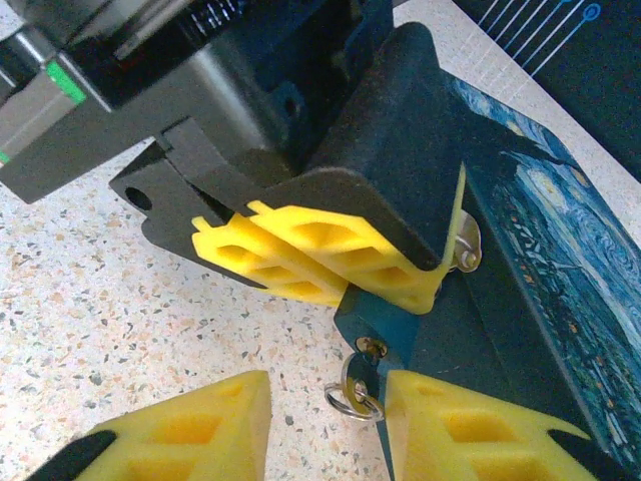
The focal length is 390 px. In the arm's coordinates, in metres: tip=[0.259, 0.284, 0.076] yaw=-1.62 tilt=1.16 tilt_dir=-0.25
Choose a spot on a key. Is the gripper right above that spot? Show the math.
Key: pixel (357, 377)
Spot straight below the gripper: (327, 390)
Offset right in the picture ≈ 0.004 m
Offset up in the picture ≈ 0.002 m
Picture right, in the arm's axes = (cos(yaw), sin(yaw)) = (cos(-1.62), sin(-1.62)) = (-0.049, -0.999)
Picture up, in the arm's axes = (-sin(yaw), cos(yaw)) = (0.999, -0.049)
Move = offset right · picture right + offset up · picture up = 0.004 · (-0.049, -0.999) + 0.002 · (0.999, -0.049) = (0.002, -0.004) m
Goal = tip + move = (0.259, 0.284) + (0.002, -0.004) = (0.261, 0.280) m
Length of the move = √(0.002² + (-0.004)²) = 0.004 m
Lined up (within 0.02 m)? 0.004 < 0.02, so yes
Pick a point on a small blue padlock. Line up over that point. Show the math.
Small blue padlock: pixel (381, 326)
Spot straight below the gripper: (327, 390)
Offset right in the picture ≈ 0.009 m
Offset up in the picture ≈ 0.013 m
Picture right, in the arm's axes = (cos(yaw), sin(yaw)) = (cos(-1.62), sin(-1.62)) = (-0.049, -0.999)
Picture up, in the arm's axes = (-sin(yaw), cos(yaw)) = (0.999, -0.049)
Move = offset right · picture right + offset up · picture up = 0.009 · (-0.049, -0.999) + 0.013 · (0.999, -0.049) = (0.013, -0.010) m
Goal = tip + move = (0.259, 0.284) + (0.013, -0.010) = (0.272, 0.274) m
Length of the move = √(0.013² + (-0.010)²) = 0.016 m
Lined up before the move (within 0.02 m)? 0.016 < 0.02, so yes
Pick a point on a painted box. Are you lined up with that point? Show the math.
Painted box: pixel (541, 231)
Spot straight below the gripper: (327, 390)
Offset right in the picture ≈ 0.069 m
Offset up in the picture ≈ 0.054 m
Picture right, in the arm's axes = (cos(yaw), sin(yaw)) = (cos(-1.62), sin(-1.62)) = (-0.049, -0.999)
Picture up, in the arm's axes = (-sin(yaw), cos(yaw)) = (0.999, -0.049)
Move = offset right · picture right + offset up · picture up = 0.069 · (-0.049, -0.999) + 0.054 · (0.999, -0.049) = (0.051, -0.072) m
Goal = tip + move = (0.259, 0.284) + (0.051, -0.072) = (0.310, 0.212) m
Length of the move = √(0.051² + (-0.072)²) = 0.088 m
Lined up (within 0.02 m)? 0.088 ≥ 0.02, so no
